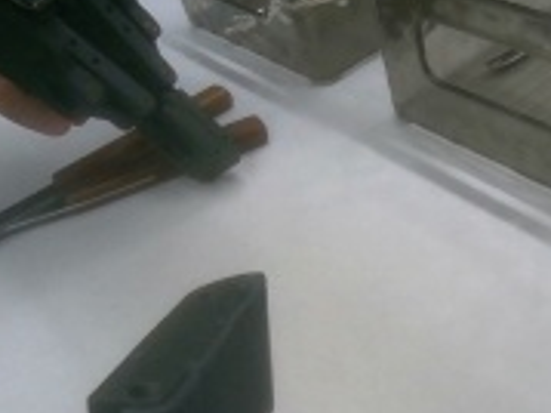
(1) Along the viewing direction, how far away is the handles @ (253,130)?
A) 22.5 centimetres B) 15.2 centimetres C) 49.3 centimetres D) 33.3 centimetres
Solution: D
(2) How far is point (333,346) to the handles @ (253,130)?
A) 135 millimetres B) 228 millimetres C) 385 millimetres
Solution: A
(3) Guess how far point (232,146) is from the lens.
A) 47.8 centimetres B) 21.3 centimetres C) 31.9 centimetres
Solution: C
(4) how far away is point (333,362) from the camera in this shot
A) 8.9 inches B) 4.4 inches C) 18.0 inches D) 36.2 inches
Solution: A
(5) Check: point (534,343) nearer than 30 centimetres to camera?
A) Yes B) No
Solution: A
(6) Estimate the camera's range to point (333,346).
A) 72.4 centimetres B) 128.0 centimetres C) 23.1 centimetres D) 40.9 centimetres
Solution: C
